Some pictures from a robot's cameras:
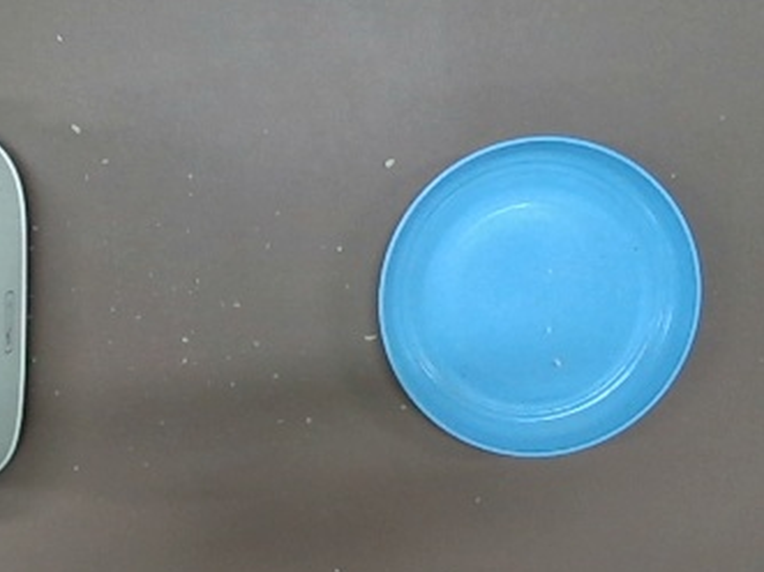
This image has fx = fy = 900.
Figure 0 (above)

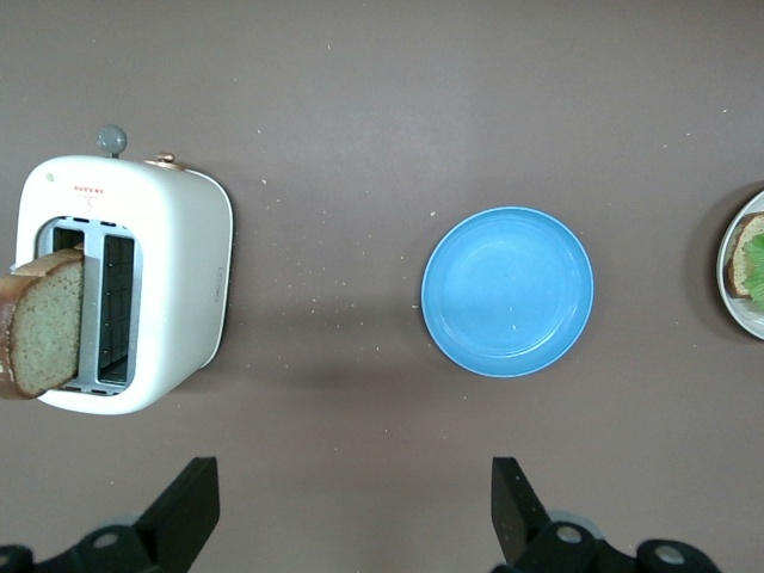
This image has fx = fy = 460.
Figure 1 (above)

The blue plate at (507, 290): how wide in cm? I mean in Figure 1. 20.0
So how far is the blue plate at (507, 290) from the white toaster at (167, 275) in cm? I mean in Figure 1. 36.4
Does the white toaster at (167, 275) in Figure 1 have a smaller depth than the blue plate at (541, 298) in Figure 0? yes
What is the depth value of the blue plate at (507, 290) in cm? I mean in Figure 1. 54.6
